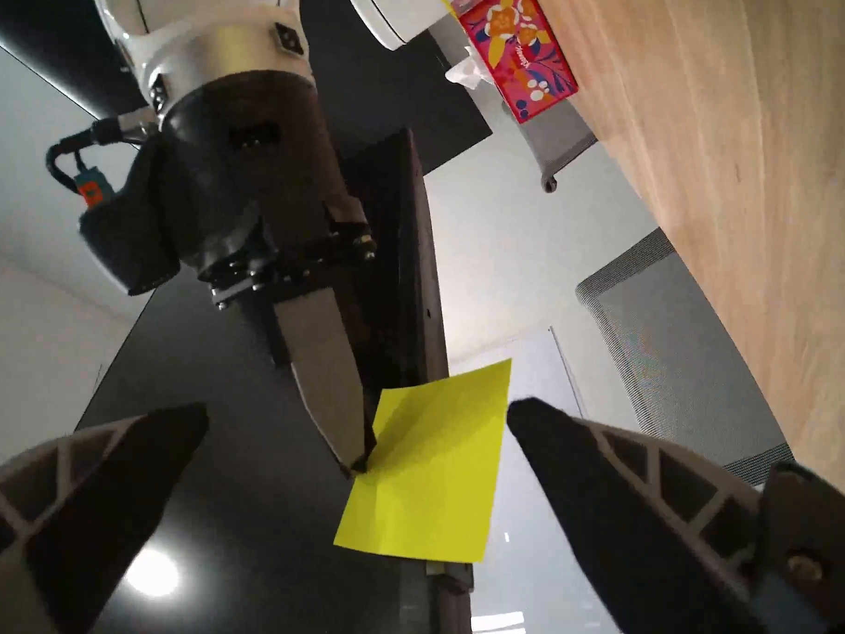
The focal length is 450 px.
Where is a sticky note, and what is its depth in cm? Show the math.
Pixel: (432, 473)
Endpoints: (406, 558), (458, 374)
Size in pixels = sqrt((458 - 406)**2 + (558 - 374)**2) = 191 px
True size ~ 7.5 cm
Depth = focal length * true size / size in pixels = 450 * 7.5 / 191 = 17.7 cm
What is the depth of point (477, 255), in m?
2.167
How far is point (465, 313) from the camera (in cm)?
253.3
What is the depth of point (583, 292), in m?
0.875
